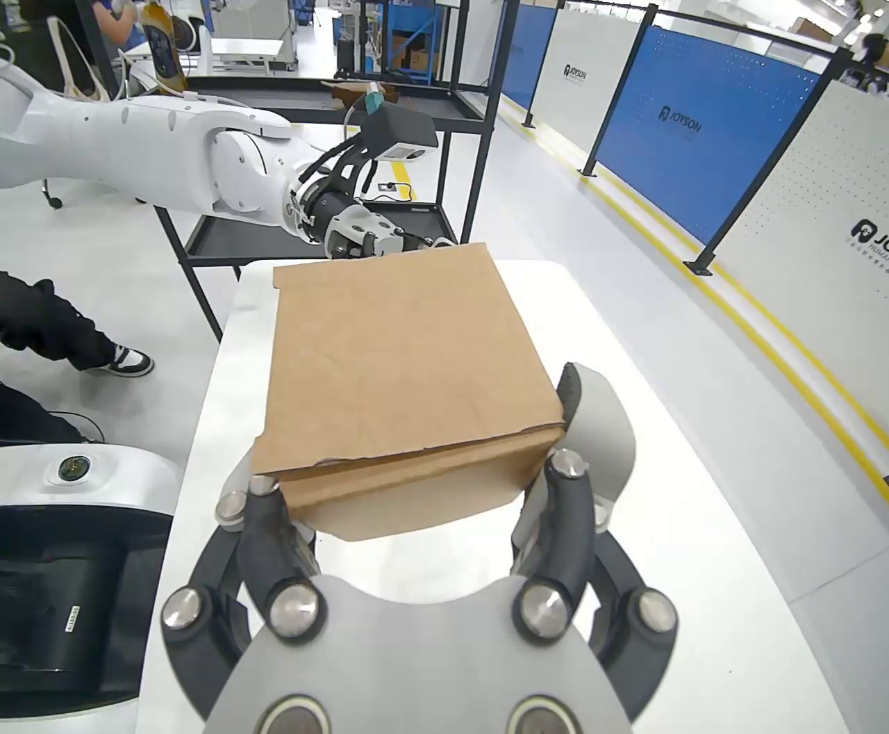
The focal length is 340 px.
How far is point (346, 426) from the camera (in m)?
0.089
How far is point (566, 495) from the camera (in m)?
0.077
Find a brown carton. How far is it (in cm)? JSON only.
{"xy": [414, 406], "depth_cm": 9.3}
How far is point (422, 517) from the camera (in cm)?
11.3
